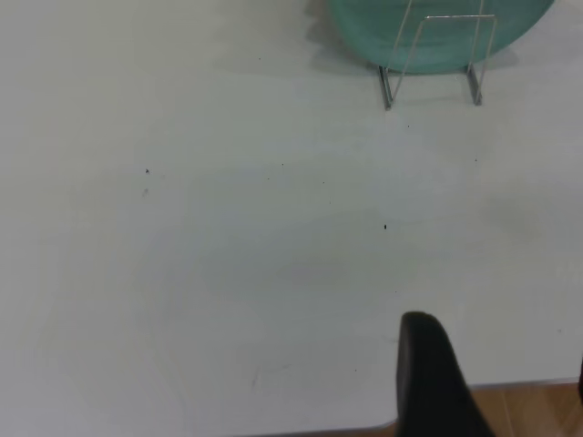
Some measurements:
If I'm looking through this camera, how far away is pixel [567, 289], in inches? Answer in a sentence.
In this image, the depth of pixel [567, 289] is roughly 16.1 inches.
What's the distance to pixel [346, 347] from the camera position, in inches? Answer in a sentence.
The camera is separated from pixel [346, 347] by 15.5 inches.
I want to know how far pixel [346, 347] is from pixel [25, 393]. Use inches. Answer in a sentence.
The distance from pixel [346, 347] to pixel [25, 393] is 8.7 inches.
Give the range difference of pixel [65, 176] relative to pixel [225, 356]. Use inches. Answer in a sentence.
The depth of pixel [65, 176] minus the depth of pixel [225, 356] comes out to 2.7 inches.
